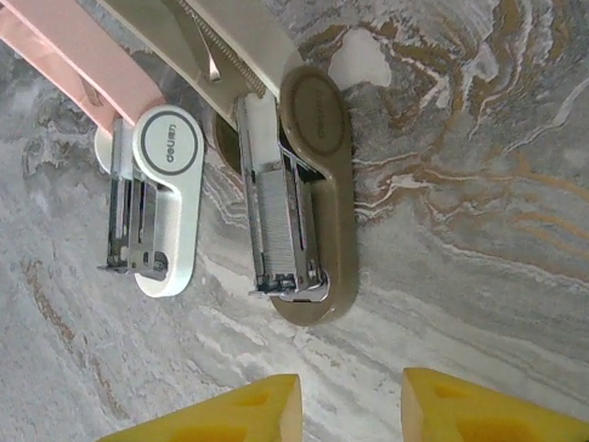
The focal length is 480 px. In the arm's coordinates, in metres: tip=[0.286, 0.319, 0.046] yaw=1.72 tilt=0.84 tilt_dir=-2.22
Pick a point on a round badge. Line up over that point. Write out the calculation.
Round badge: at (168, 141)
Going straight down, the gripper lands at: (420, 370)
Offset right in the image ≈ -0.079 m
Offset up in the image ≈ 0.067 m
Image right, in the arm's axes = (cos(yaw), sin(yaw)) = (cos(1.72), sin(1.72)) = (-0.149, 0.989)
Image up, in the arm's axes = (-sin(yaw), cos(yaw)) = (-0.989, -0.149)
Move = offset right * image right + offset up * image up = -0.079 * (-0.149, 0.989) + 0.067 * (-0.989, -0.149) = (-0.054, -0.088) m
Target = tip + move = (0.286, 0.319) + (-0.054, -0.088) = (0.232, 0.231) m
Length of the move = sqrt((-0.054)^2 + (-0.088)^2) = 0.103 m
Lined up to begin with (within 0.02 m)? 0.103 >= 0.02, so no
